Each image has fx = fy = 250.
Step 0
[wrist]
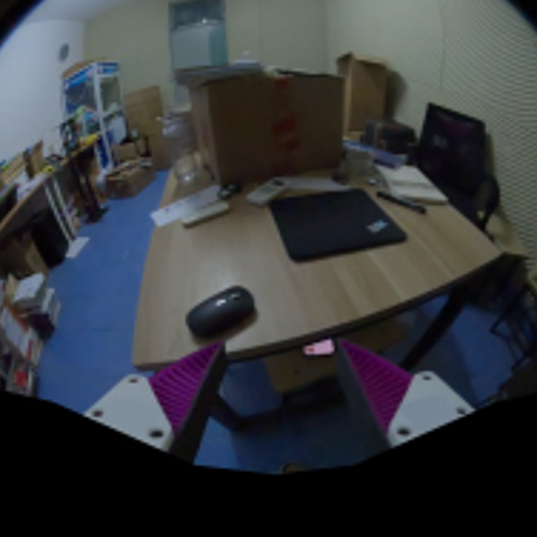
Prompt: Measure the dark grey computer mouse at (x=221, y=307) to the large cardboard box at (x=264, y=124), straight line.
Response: That's roughly 50.1 cm.

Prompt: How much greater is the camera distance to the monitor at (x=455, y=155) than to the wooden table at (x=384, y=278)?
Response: Estimated 72.3 cm.

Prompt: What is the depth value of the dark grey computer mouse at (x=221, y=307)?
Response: The camera is 33.4 cm from the dark grey computer mouse at (x=221, y=307).

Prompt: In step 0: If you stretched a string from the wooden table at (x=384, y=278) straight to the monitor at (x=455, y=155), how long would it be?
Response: Close to 141.0 cm.

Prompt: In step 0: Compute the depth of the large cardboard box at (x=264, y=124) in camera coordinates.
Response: Approximately 58.2 cm.

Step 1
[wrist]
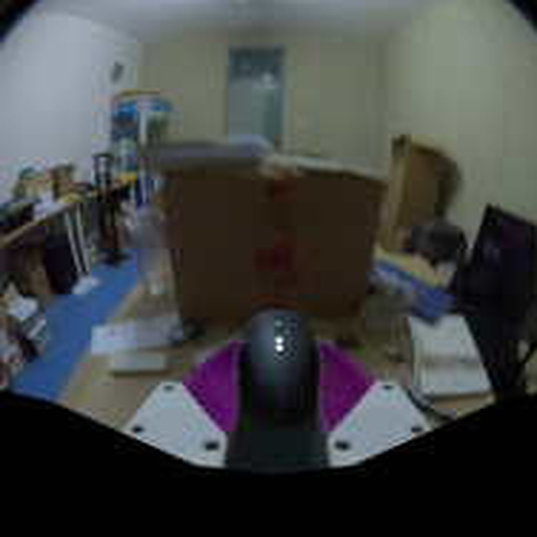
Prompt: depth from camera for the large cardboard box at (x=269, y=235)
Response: The large cardboard box at (x=269, y=235) sits about 43.0 cm away.

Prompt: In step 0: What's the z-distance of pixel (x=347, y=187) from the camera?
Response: Pixel (x=347, y=187) sits about 64.4 cm away.

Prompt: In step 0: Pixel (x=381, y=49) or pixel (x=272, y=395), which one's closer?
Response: Pixel (x=272, y=395) is the nearer one.

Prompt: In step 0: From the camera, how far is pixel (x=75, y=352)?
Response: Pixel (x=75, y=352) sits about 103.5 cm away.

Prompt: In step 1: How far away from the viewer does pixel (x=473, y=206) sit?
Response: I'd estimate 138.8 cm.

